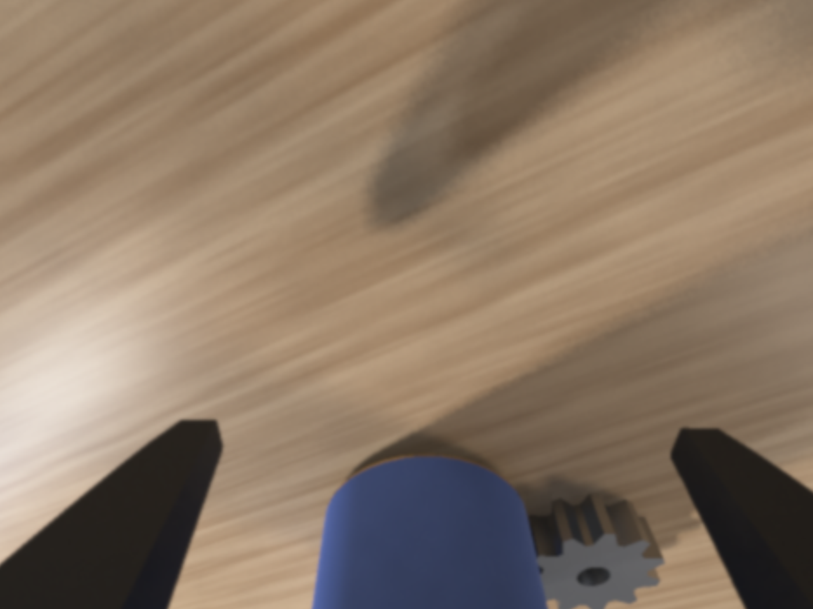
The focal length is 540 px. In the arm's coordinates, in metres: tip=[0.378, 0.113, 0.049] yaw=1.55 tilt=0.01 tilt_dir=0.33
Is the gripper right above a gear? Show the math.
Gear: pixel (594, 545)
Where the gripper would land: (437, 334)
Offset right in the picture ≈ 0.050 m
Offset up in the picture ≈ -0.065 m
Picture right, in the arm's axes = (cos(yaw), sin(yaw)) = (cos(1.55), sin(1.55)) = (0.021, 1.000)
Picture up, in the arm's axes = (-sin(yaw), cos(yaw)) = (-1.000, 0.021)
Move = offset right × picture right + offset up × picture up = 0.050 × (0.021, 1.000) + (-0.065) × (-1.000, 0.021) = (0.066, 0.049) m
Target = tip + move = (0.378, 0.113) + (0.066, 0.049) = (0.444, 0.162) m
Distance to move = √(0.066² + 0.049²) = 0.082 m
Lined up (within 0.02 m)? 0.082 ≥ 0.02, so no
